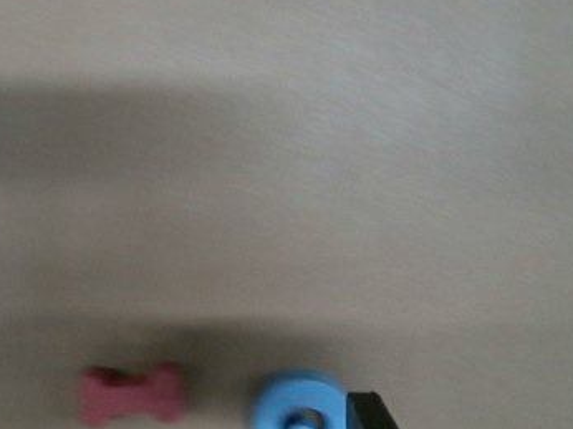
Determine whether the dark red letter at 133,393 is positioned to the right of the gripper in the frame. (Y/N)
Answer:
N
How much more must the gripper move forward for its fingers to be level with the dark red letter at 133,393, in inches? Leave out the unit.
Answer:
1.5
